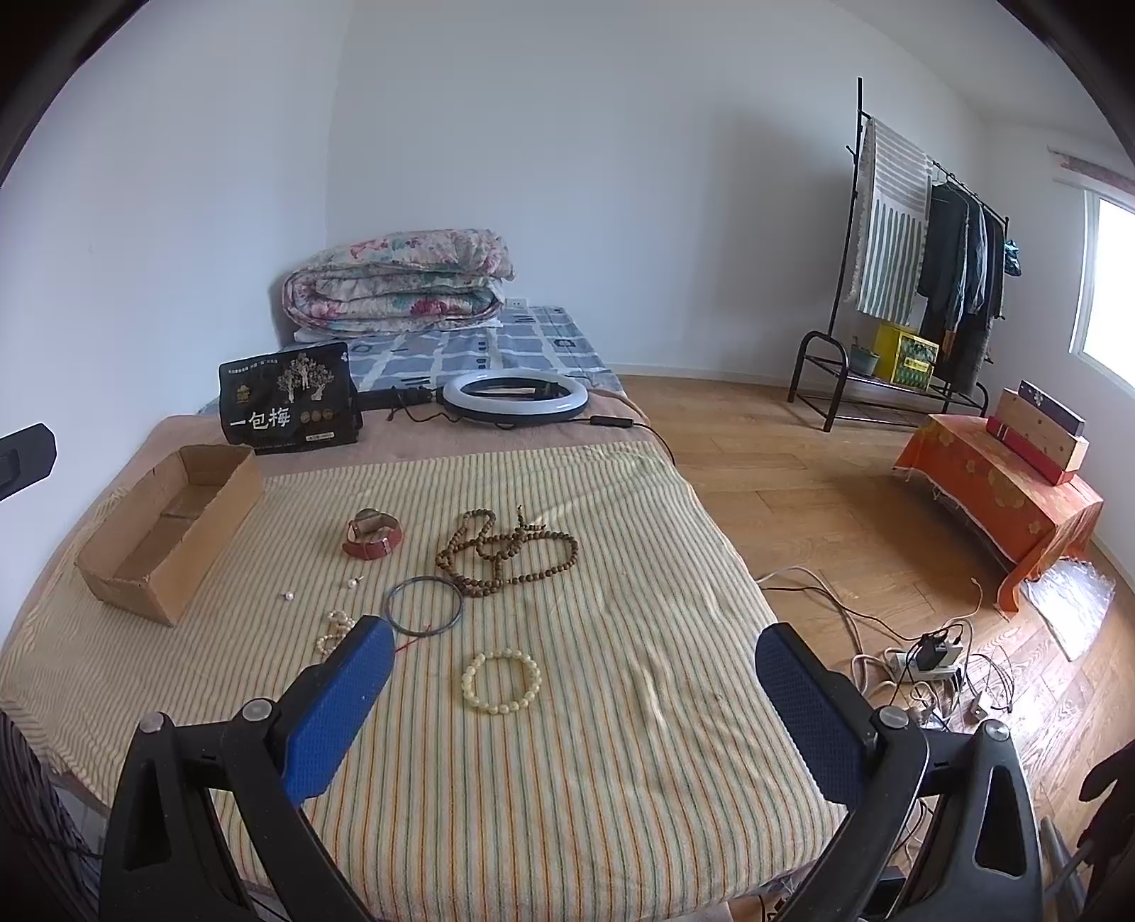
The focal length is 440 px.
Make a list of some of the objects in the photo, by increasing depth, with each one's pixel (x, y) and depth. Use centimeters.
pearl bracelet: [534, 674], 31.4 cm
pearl bracelet: [340, 623], 33.2 cm
brown bead necklace: [496, 549], 43.6 cm
red watch: [372, 534], 43.9 cm
black snack bag: [306, 398], 56.3 cm
white ring light: [559, 397], 76.2 cm
folded floral quilt: [444, 279], 118.3 cm
yellow box: [908, 359], 157.3 cm

